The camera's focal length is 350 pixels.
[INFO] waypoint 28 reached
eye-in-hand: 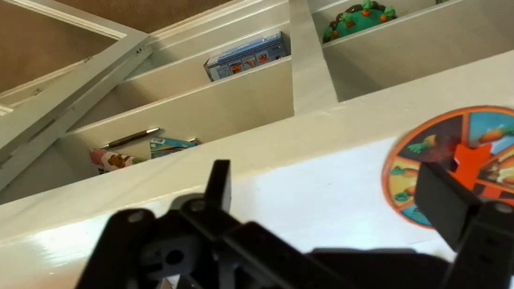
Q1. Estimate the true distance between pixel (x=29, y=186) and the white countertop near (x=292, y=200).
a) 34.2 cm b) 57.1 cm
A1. b)

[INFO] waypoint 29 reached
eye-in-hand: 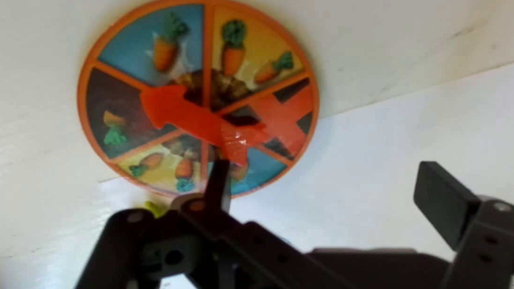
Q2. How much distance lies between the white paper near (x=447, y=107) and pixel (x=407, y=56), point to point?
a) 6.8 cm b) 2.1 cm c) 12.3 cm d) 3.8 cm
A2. d)

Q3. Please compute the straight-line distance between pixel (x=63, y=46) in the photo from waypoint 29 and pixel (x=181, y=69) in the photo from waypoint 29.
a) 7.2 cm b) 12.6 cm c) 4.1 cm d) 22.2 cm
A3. c)

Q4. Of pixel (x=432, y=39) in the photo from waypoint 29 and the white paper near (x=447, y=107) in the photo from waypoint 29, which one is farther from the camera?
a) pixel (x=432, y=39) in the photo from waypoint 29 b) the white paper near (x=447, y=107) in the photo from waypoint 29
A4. b)

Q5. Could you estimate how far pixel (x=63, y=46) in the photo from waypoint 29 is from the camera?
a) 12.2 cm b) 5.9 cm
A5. a)

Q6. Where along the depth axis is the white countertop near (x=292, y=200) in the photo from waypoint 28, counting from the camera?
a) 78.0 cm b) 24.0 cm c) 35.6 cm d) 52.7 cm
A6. b)

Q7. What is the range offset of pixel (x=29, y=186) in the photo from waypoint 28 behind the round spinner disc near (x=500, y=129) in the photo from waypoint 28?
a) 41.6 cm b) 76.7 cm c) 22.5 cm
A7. a)

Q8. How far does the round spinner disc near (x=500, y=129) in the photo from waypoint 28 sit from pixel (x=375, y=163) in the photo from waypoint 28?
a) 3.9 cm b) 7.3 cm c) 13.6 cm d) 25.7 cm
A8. b)

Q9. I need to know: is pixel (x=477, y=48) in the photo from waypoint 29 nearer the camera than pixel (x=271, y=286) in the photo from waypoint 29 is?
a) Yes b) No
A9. b)

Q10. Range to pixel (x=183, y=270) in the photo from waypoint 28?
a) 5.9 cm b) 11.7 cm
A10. b)

